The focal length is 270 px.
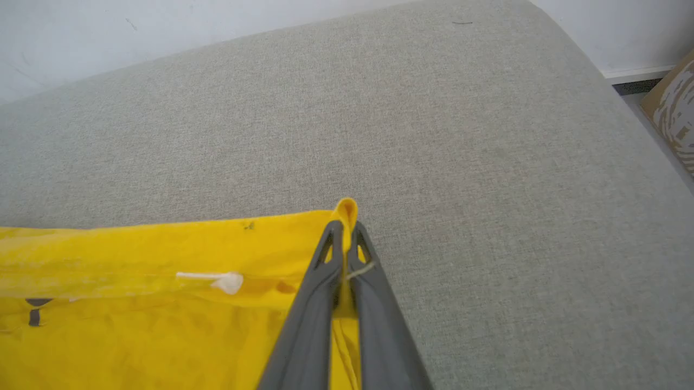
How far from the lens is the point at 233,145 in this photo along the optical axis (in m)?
0.221

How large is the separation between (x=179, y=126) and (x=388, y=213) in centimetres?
20.7

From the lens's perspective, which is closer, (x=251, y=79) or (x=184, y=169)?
(x=184, y=169)

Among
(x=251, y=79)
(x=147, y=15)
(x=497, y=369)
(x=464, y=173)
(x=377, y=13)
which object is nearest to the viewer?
(x=497, y=369)

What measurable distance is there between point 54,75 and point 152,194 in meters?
0.536

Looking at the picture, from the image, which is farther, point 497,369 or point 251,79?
point 251,79

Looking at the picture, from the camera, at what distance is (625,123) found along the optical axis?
20.6 centimetres

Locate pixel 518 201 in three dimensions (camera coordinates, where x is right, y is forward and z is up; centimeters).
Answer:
(11.6, 18.0, 1.0)

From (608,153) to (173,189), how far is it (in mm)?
333

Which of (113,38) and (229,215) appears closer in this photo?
(229,215)

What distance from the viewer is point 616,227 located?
0.552ft

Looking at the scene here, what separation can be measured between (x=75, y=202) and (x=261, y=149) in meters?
0.162

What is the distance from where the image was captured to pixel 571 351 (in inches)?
5.68

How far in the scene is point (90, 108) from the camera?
0.287m

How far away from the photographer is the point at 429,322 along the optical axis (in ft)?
0.510

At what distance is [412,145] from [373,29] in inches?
6.77

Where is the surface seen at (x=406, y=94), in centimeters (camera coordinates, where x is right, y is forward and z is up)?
(5.1, 23.0, 10.5)

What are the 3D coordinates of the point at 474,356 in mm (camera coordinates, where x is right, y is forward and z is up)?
(71, 148, -79)

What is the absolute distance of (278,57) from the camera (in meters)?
0.281

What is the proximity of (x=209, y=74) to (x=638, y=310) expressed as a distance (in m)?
0.403

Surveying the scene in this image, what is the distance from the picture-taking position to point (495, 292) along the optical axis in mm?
158

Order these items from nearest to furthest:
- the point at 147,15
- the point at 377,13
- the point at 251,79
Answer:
the point at 251,79, the point at 377,13, the point at 147,15

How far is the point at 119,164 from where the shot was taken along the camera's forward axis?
0.747ft
